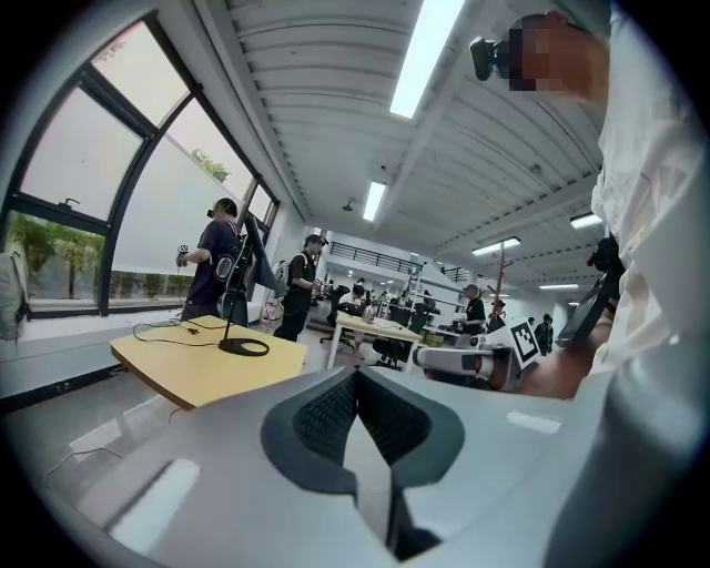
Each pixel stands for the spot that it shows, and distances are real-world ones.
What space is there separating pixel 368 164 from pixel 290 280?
1964 millimetres

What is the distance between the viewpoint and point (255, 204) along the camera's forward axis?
8.687ft

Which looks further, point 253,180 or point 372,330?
point 253,180

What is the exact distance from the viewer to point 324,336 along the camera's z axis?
11.507 feet

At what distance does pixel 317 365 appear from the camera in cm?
220.5

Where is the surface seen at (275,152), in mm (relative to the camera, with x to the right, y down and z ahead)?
(-1152, -1903, 1934)

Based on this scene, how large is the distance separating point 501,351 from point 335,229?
4640 millimetres

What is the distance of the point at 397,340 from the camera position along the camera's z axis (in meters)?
2.034

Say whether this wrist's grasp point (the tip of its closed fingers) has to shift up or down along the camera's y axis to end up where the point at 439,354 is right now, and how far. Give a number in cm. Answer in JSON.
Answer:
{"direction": "down", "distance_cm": 4.3}

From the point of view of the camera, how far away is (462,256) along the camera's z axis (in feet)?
14.550

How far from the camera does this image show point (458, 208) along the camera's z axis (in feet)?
8.238

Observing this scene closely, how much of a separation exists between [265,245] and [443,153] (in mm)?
3402

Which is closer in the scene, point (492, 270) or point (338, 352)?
point (338, 352)

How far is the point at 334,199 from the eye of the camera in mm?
3355

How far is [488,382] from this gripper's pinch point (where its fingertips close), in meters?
0.206

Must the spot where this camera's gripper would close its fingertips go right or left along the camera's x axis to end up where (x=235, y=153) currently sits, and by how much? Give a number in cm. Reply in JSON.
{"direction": "left", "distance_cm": 163.3}

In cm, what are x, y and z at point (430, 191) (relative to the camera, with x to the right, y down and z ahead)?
(121.5, -146.7, 234.4)

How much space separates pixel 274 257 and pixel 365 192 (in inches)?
86.08

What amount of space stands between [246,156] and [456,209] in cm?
350.0

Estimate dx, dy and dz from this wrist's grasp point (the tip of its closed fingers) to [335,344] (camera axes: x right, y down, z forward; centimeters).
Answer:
(-22.8, 64.8, 172.1)

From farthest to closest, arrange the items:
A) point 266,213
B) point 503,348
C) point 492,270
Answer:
1. point 492,270
2. point 266,213
3. point 503,348

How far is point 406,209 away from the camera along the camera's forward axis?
309.5 centimetres

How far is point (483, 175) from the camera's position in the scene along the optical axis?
1.642 meters

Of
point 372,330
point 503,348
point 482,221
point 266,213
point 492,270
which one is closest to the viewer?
point 503,348

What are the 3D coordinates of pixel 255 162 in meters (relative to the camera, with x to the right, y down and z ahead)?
(-1.491, -1.816, 1.975)

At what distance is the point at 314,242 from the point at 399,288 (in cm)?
374.8
